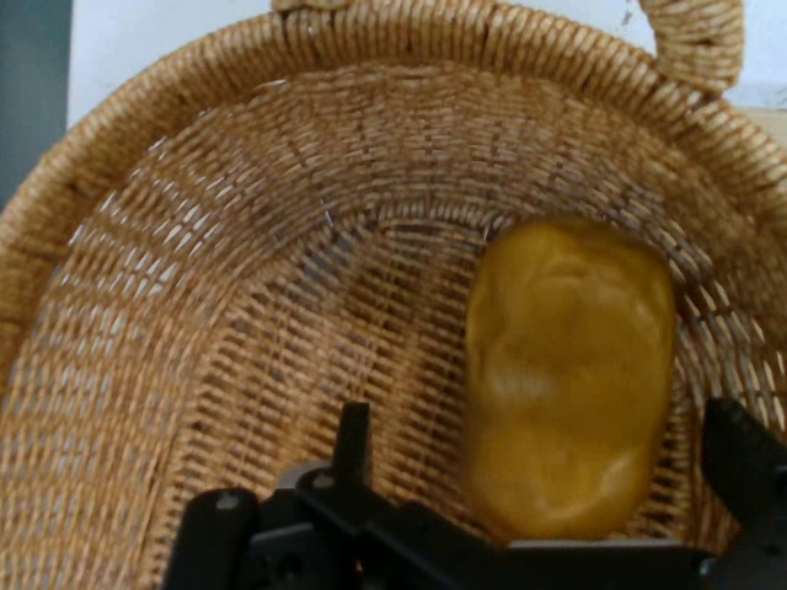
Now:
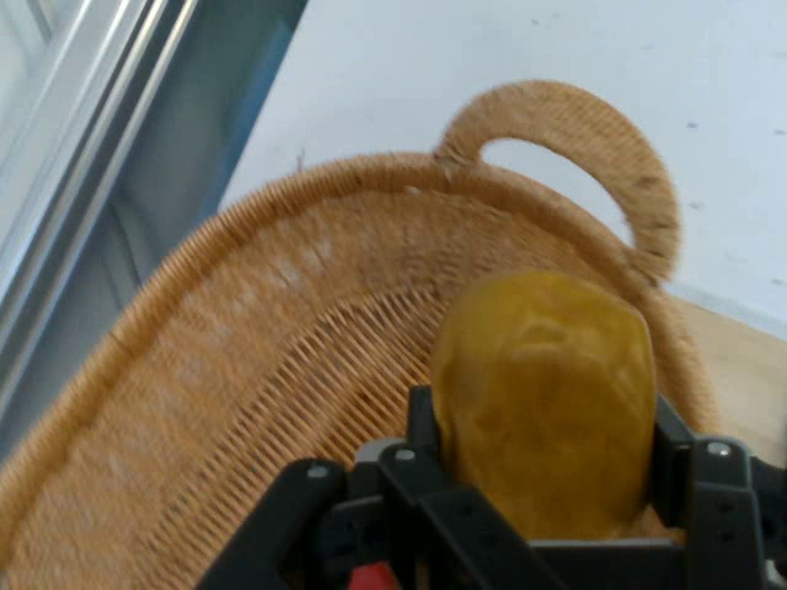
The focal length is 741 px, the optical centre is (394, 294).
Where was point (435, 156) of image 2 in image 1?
[281, 13]
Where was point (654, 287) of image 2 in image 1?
[712, 101]
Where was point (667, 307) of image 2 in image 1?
[742, 130]
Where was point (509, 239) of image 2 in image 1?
[448, 108]
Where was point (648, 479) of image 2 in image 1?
moved
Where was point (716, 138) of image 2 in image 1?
out of view
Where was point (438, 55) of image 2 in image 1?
out of view
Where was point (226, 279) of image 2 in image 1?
[64, 316]
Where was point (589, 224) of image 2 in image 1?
[568, 31]
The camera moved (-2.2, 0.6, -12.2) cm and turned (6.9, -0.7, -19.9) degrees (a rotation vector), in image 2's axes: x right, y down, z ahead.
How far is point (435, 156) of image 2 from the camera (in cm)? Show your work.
Same point in image 1: (281, 13)
Lens distortion: small
Without the rotation = (281, 13) rotated by (-6.9, 0.7, 19.9) degrees = (378, 91)
Parallax in y = 91 - 156 = -65 px
Pixels from centre = 91 - 294 = -203 px
Depth = (focal length * move down - pixels from centre * move ahead) / parallax = (741 * 0.6 - (-203) * (-12.2)) / (-65) = (444.6 - 2476.6) / (-65) = -2032 / (-65) = 31.3 cm
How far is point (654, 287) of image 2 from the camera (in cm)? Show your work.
Same point in image 1: (712, 101)
Lens distortion: small
Without the rotation = (712, 101) rotated by (-6.9, 0.7, 19.9) degrees = (749, 310)
Parallax in x = 749 - 654 = 95 px
Pixels from centre = 749 - 394 = 355 px
Depth = (focal length * move right - pixels from centre * move ahead) / parallax = (741 * (-2.2) - 355 * (-12.2)) / 95 = (-1630.2 - (-4331)) / 95 = 2700.8 / 95 = 28.4 cm
